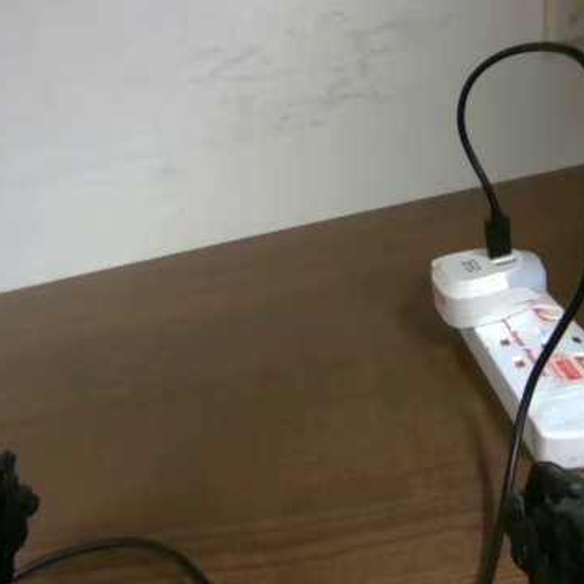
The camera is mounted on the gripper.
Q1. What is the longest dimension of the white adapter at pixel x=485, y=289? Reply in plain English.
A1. I'd say 0.073 m.

